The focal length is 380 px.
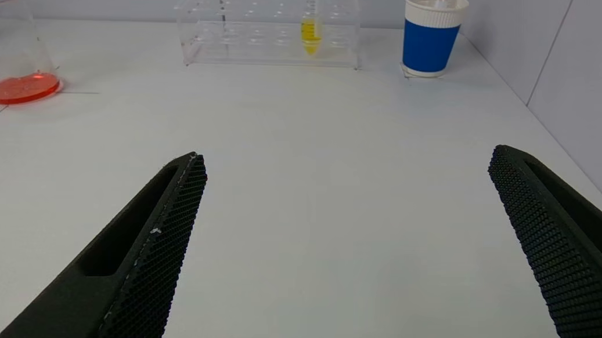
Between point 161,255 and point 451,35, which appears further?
point 451,35

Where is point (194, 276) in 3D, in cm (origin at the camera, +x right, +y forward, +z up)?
(-7.0, 25.1, -7.1)

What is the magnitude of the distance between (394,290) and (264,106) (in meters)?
0.264

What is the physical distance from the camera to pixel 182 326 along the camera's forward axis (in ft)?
0.731

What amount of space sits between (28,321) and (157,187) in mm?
44

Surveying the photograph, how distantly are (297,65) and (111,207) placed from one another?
31.2 cm

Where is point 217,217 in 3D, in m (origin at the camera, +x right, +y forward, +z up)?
(-0.064, 0.294, -0.037)

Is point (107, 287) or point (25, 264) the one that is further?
point (25, 264)

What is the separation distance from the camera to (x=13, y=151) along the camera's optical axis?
1.193 ft

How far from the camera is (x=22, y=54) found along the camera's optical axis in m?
0.416

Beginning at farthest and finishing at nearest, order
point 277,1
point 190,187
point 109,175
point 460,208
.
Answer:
point 277,1, point 109,175, point 460,208, point 190,187

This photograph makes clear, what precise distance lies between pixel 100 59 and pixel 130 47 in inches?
2.05

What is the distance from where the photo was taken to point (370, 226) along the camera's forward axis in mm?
285

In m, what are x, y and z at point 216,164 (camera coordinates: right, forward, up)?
(-0.076, 0.346, 0.004)

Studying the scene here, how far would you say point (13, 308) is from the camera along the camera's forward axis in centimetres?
23.4

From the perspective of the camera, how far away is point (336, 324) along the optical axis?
222mm

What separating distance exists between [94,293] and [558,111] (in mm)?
441

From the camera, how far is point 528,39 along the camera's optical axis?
43.6 cm

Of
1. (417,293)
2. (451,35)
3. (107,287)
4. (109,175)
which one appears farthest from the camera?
(451,35)

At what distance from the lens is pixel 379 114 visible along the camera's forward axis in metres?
0.420

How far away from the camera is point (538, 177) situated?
0.333ft

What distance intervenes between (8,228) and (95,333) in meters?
0.285
